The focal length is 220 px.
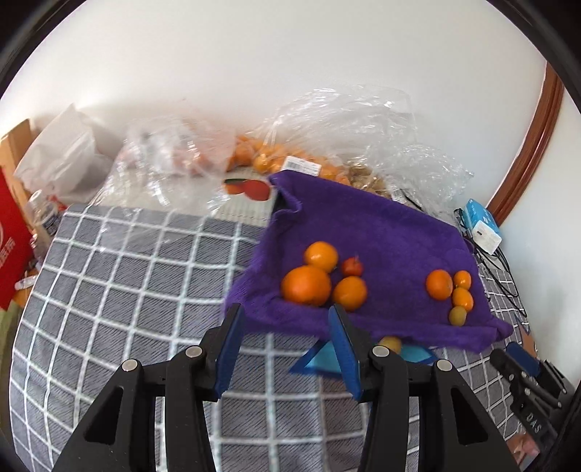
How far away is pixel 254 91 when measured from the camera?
0.324m

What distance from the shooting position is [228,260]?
0.719 ft

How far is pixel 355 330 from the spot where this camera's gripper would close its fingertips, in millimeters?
48

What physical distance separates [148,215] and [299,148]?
254 mm

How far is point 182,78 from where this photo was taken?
0.289 metres

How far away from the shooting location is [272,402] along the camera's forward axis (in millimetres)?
147

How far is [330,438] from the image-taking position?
13.1 cm

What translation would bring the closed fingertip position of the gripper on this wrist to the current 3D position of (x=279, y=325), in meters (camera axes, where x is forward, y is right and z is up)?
(0.047, -0.006, -0.026)

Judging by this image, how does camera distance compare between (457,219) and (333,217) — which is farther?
(457,219)

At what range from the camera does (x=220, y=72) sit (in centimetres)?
29.0

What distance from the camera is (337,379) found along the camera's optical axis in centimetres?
17.1

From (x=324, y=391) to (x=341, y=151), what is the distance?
36.3cm

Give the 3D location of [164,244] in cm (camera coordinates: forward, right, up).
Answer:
(21.5, -13.2, 0.9)

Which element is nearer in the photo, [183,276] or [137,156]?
[183,276]

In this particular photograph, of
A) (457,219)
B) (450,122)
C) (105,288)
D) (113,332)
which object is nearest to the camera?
(113,332)

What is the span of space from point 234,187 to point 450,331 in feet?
1.106

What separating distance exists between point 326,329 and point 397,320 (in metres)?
0.097

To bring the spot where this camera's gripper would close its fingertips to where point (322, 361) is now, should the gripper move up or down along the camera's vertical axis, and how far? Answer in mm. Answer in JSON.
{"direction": "down", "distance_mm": 61}

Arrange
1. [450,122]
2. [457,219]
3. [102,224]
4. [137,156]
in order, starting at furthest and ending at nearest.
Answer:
[457,219], [450,122], [137,156], [102,224]

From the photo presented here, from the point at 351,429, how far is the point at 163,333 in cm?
18.0

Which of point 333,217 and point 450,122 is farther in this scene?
point 450,122

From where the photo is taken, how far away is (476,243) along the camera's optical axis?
1.279 ft

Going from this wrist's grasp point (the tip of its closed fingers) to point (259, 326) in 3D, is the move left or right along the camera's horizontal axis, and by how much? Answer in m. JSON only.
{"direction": "left", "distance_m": 0.023}

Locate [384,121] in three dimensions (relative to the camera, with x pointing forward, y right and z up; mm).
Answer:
(334, 180, 243)

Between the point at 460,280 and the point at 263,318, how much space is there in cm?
29.0

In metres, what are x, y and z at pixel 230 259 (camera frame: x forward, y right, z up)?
(0.221, -0.057, -0.007)

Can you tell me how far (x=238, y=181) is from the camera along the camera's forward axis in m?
0.324
